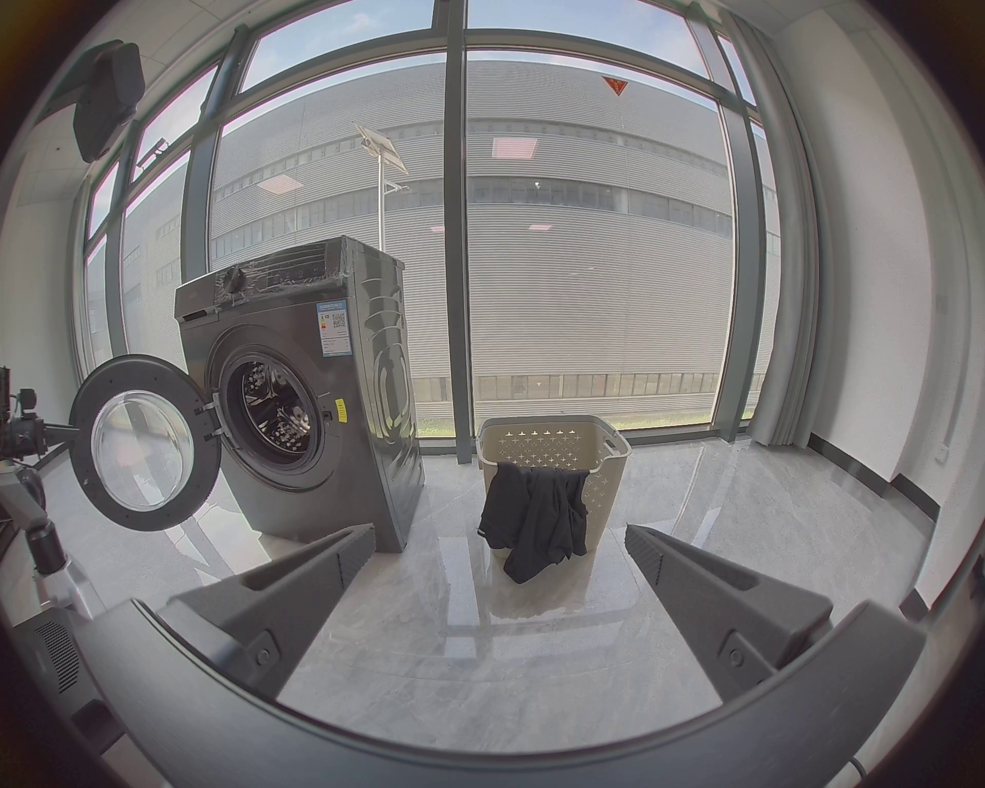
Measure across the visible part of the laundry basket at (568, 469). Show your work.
True size: about 42.2 cm
Edge pixels: (484, 422), (615, 496)
Apparent size = sqrt((615 - 484)^2 + (496 - 422)^2) = 150 px
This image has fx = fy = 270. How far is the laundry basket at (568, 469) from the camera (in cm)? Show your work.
Depth = focal length * true size / apparent size = 270 * 42.2 / 150 = 76.0 cm
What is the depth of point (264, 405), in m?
0.659
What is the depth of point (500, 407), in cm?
126.7
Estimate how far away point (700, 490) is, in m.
0.900
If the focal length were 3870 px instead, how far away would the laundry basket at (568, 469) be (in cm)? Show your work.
Depth = focal length * true size / apparent size = 3870 * 42.2 / 150 = 1088.8 cm
